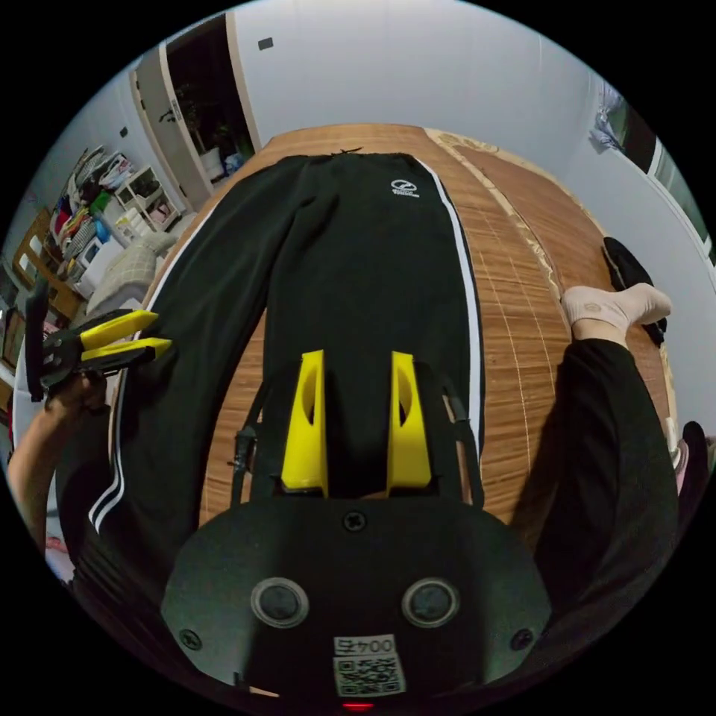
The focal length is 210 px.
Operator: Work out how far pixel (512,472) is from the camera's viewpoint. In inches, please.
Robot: I'd say 8.1 inches.
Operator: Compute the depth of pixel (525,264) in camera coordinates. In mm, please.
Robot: It's about 318 millimeters away.
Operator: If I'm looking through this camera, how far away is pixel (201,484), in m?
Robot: Roughly 0.206 meters.
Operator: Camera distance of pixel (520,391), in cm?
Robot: Its depth is about 24.1 centimeters.
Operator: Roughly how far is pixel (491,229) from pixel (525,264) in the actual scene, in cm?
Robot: Around 11.3 centimeters, point to point.
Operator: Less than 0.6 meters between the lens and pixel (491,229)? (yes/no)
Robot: yes
